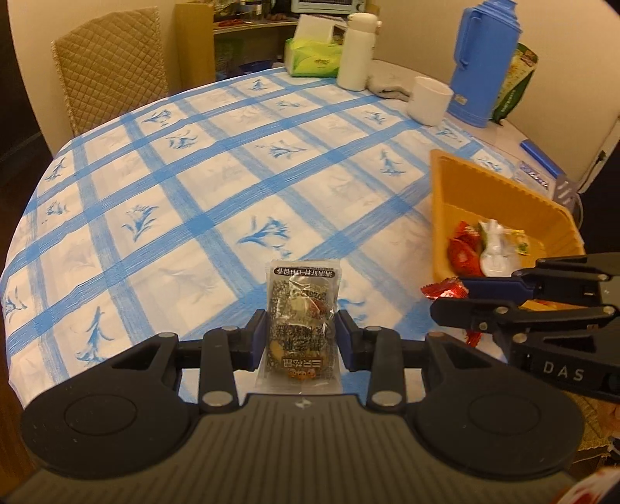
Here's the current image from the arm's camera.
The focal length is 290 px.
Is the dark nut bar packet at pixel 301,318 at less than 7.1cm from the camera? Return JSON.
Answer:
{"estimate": false}
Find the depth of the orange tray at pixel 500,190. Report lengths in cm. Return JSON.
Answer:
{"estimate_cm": 33.5}
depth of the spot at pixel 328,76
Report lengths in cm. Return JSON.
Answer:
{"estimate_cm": 61.5}
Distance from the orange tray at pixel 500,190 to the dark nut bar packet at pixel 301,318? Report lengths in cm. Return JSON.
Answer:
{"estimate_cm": 35.8}
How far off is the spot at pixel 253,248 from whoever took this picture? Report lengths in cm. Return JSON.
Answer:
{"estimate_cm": 30.3}
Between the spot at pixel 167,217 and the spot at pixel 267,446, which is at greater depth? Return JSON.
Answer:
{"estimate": "spot at pixel 167,217"}
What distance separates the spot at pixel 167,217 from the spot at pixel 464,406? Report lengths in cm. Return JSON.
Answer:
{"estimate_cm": 34.0}
